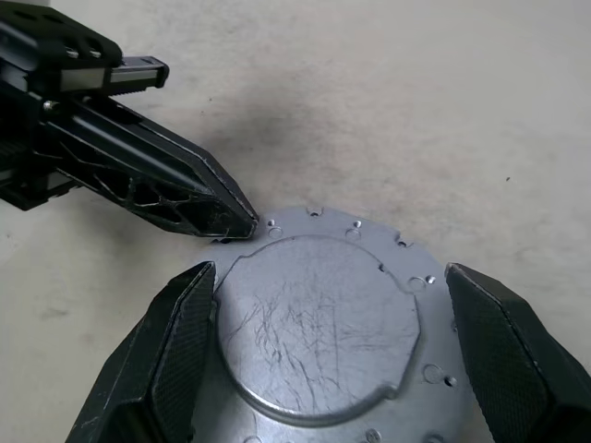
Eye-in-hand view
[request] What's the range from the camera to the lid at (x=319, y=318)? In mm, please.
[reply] 96
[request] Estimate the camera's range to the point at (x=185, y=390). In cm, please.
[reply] 7.5
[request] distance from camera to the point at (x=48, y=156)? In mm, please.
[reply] 115
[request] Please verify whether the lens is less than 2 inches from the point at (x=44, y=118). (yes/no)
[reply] no
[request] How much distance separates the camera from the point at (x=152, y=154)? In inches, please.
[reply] 4.4
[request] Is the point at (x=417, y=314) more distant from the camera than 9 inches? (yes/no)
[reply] no
